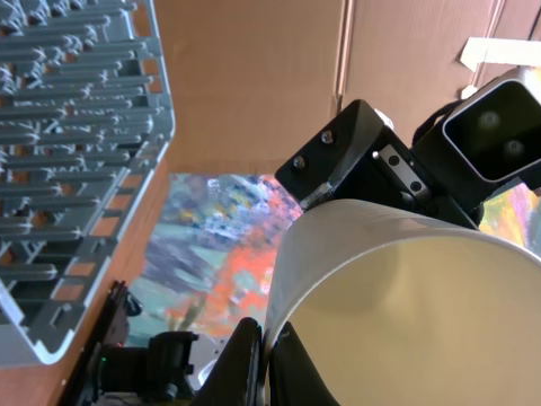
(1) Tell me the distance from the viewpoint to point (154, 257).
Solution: Estimated at 116.2 cm.
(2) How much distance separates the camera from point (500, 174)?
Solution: 18.9 cm, roughly.
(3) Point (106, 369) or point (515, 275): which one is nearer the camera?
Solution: Closer: point (515, 275)
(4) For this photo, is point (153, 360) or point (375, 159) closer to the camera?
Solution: Going with point (375, 159).
